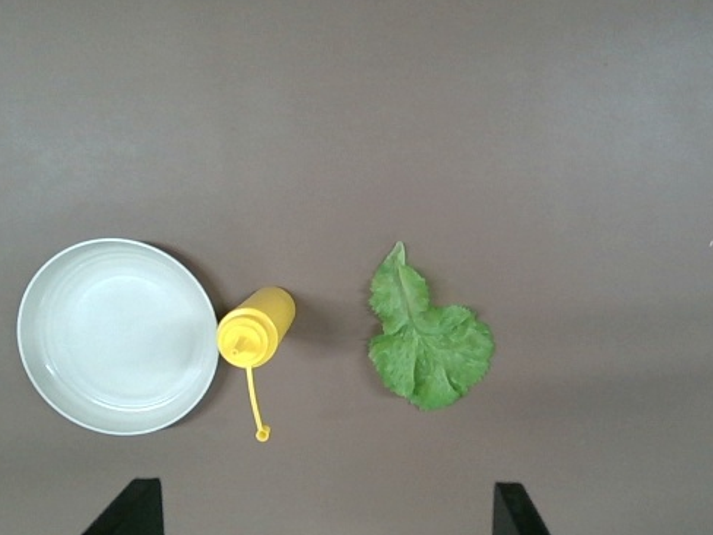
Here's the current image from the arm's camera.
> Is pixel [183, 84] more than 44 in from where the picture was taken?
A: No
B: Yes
A
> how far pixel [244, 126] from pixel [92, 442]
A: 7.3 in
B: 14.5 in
B
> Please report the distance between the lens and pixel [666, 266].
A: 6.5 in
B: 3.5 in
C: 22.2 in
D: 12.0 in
C
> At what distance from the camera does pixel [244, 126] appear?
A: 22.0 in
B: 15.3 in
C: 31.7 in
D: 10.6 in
A
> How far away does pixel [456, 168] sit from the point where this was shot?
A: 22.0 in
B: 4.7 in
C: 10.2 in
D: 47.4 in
A
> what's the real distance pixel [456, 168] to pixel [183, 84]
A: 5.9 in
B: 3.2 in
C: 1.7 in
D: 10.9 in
D
